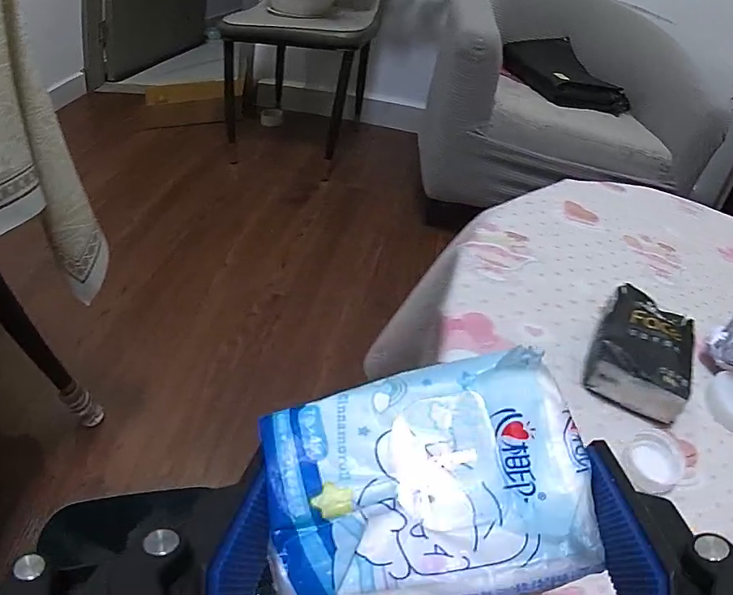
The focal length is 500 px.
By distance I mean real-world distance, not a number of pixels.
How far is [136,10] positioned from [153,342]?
1916 millimetres

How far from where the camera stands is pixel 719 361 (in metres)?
0.24

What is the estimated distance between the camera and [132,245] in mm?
1096

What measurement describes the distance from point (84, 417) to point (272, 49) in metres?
1.42

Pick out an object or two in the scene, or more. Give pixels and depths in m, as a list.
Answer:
- pale blue tissue pack (431, 493): 0.095 m
- dark bin (115, 533): 0.413 m

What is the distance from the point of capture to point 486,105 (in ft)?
3.26

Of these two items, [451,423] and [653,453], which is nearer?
[451,423]

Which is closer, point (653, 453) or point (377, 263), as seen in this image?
point (653, 453)

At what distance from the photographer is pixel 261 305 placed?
0.99m

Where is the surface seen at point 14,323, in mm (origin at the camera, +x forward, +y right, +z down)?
(556, -485, 29)

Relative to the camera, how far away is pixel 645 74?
3.682 feet

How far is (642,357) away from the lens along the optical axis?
8.36 inches

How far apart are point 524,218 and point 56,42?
7.029ft

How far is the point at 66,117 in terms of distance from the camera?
1.67 metres

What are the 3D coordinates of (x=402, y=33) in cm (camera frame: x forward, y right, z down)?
(151.0, 9.7, -88.8)

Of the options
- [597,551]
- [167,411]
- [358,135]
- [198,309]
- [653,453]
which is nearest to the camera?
[597,551]

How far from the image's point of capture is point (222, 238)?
3.756 ft

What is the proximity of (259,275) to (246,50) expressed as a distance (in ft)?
3.48
